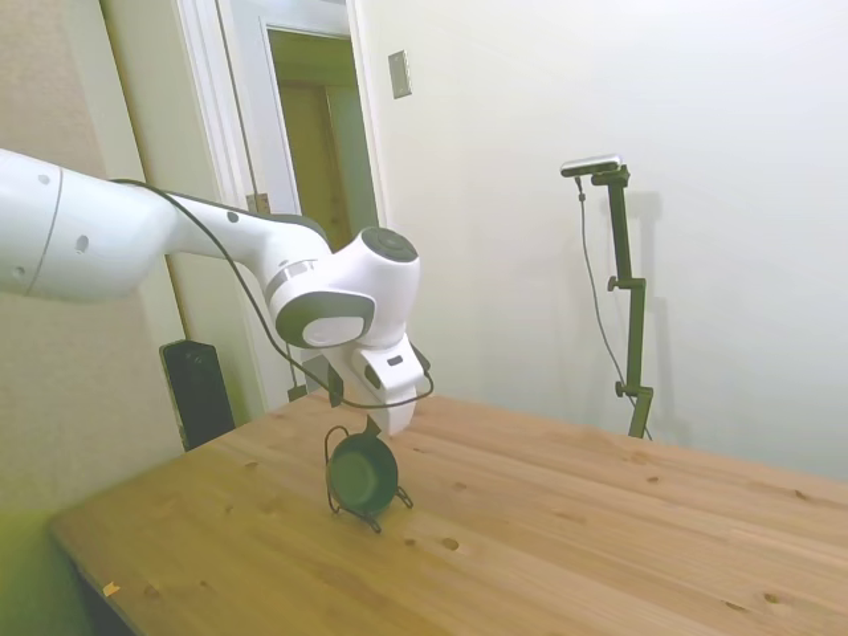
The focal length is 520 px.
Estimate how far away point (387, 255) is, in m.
0.574
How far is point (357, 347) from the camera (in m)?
0.652
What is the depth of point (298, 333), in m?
0.563
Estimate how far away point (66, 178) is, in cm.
40.7
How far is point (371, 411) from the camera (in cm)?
71.1
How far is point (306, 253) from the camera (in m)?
0.592
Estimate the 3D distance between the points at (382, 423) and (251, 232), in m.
0.294
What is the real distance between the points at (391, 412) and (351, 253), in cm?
21.4
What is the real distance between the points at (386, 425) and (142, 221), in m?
0.380
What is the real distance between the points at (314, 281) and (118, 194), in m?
0.196
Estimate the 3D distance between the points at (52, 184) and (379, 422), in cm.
44.8
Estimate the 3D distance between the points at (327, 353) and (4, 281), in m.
0.422
